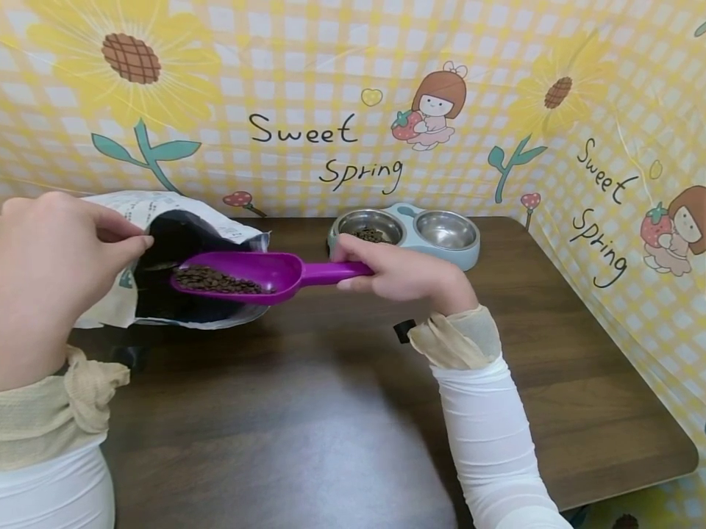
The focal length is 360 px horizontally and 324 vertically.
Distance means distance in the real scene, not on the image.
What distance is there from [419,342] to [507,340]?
26.1 centimetres

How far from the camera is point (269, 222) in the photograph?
29.34 inches

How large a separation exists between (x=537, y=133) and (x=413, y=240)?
329 millimetres

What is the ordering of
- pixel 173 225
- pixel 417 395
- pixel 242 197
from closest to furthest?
1. pixel 417 395
2. pixel 173 225
3. pixel 242 197

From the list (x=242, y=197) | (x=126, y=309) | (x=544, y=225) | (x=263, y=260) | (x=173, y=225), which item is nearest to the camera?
(x=126, y=309)

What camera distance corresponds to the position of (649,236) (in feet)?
1.60

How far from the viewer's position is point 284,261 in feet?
1.48

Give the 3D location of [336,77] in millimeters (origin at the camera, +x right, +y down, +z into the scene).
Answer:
(-21, -283, 495)

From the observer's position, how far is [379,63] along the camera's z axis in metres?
0.49

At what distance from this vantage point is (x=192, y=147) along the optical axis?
54.6 centimetres

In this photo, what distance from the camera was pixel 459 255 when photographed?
615 mm

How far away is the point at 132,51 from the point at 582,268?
0.76 m

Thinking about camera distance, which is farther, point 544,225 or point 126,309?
point 544,225

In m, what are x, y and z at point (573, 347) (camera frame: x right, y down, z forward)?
(0.367, 0.154, 0.563)

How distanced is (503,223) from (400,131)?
388 mm

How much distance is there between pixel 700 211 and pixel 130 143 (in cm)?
74.7

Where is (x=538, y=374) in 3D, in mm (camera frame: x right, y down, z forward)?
(283, 188, 523)

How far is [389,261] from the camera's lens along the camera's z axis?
370 mm

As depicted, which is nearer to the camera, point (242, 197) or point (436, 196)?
point (242, 197)

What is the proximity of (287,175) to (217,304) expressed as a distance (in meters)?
0.27

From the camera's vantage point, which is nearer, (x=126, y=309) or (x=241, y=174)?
(x=126, y=309)

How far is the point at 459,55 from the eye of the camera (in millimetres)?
509

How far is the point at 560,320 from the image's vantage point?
1.987ft
